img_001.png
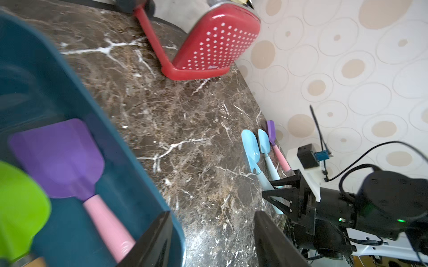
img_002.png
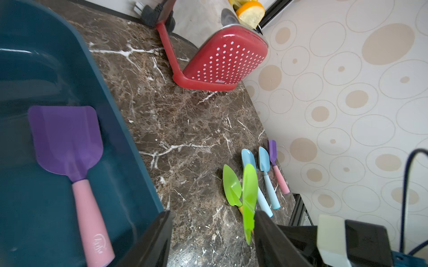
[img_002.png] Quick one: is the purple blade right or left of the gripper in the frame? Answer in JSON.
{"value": "left"}
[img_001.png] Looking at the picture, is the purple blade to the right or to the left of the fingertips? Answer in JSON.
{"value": "left"}
